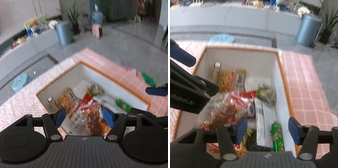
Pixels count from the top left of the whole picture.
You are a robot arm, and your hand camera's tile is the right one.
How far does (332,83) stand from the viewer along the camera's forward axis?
1124mm

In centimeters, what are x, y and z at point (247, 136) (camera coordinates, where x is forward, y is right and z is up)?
(27.1, -1.6, -11.7)

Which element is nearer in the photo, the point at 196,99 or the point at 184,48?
the point at 196,99

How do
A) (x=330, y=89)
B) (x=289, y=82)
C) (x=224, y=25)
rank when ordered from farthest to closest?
(x=224, y=25), (x=330, y=89), (x=289, y=82)

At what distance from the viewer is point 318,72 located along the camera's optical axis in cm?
120.1

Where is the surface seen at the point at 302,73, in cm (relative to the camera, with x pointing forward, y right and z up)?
(49.4, 19.6, 4.4)

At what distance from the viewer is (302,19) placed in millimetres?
1393

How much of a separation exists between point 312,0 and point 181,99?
2054mm

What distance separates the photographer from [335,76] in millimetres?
1205

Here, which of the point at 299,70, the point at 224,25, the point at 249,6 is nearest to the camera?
the point at 299,70

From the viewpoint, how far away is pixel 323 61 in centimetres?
135.2

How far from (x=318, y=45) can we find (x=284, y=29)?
53.8 cm

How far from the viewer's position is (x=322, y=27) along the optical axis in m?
1.666

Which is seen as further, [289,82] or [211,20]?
[211,20]

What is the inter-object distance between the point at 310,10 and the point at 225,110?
194.6 cm

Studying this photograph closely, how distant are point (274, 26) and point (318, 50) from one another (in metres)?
0.674

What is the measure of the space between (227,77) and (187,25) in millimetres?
1760

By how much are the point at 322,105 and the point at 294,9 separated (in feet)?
5.178

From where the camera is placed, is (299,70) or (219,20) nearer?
(299,70)

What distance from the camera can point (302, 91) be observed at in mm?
425

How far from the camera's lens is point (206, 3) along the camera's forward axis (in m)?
1.482

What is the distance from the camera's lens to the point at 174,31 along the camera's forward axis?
154.0cm

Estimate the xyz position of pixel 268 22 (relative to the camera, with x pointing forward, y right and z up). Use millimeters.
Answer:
(1566, 169, 810)
